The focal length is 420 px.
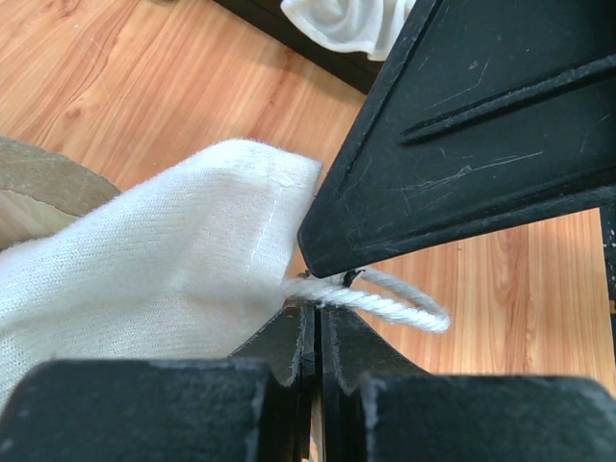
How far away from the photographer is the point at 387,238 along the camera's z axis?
0.300 ft

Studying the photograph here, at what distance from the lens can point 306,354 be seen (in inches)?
3.21

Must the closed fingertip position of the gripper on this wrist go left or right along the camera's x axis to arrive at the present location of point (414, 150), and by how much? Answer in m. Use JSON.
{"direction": "right", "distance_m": 0.018}

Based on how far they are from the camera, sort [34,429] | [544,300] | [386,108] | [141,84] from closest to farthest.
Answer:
[34,429] < [386,108] < [544,300] < [141,84]

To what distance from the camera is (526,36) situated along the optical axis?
3.08 inches

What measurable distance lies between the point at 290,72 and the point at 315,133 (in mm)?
60

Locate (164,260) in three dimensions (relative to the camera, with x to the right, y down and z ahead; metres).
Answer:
(-0.032, 0.007, 0.095)

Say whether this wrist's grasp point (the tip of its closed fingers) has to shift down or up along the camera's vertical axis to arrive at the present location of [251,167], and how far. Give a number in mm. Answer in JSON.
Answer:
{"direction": "up", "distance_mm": 34}

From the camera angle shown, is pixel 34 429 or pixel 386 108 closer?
pixel 34 429

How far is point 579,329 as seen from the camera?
252 mm

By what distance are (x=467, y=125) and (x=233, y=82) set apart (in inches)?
9.90

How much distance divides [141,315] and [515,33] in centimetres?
9.8

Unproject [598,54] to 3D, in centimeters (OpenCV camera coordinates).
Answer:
(5.4, -3.3, 7.5)

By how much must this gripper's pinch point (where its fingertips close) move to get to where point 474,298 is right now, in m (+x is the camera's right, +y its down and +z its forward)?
(0.099, 0.023, 0.102)

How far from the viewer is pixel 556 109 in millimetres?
79

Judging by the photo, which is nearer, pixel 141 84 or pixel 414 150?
pixel 414 150

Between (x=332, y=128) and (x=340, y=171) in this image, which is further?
(x=332, y=128)

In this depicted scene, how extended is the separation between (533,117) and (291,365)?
6.6cm

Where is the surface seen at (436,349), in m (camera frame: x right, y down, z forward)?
(0.073, 0.068, 0.233)

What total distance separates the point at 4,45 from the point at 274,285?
30.2 centimetres

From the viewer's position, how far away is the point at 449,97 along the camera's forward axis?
8.4 centimetres

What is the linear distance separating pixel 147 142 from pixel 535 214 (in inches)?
9.65

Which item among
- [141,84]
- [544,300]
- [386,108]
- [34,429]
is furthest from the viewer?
[141,84]

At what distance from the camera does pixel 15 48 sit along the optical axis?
0.288 m

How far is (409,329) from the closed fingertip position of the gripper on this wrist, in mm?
109

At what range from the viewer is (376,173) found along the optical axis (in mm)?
90

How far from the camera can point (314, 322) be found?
0.101 meters
